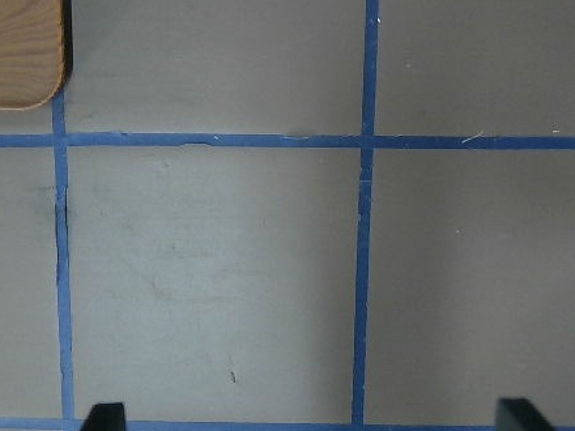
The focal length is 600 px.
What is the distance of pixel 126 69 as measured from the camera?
1.510ft

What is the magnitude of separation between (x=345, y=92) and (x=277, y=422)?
27.7cm

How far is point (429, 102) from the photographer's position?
18.52 inches

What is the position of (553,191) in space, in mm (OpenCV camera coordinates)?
(209, -19, 484)

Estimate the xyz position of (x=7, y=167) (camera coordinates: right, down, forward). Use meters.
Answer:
(-0.223, -0.038, 0.471)

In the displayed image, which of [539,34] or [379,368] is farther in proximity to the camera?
[379,368]

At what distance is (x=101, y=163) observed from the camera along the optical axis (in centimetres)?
47.2

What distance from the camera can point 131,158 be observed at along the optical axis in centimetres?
47.2

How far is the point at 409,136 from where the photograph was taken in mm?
474

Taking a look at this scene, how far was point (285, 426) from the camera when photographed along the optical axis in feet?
1.676

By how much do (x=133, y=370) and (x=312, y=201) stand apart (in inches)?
8.02

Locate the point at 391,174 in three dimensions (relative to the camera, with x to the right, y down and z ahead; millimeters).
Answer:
(82, -33, 479)

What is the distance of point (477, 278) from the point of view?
0.495m

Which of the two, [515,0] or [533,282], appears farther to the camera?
[533,282]

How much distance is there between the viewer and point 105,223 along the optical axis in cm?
48.0

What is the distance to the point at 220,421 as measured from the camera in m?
0.509

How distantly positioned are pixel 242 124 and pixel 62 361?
24.6 centimetres

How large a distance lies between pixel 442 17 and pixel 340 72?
87 millimetres

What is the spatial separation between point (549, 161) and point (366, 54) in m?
0.166

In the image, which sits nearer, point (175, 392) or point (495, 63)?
point (495, 63)
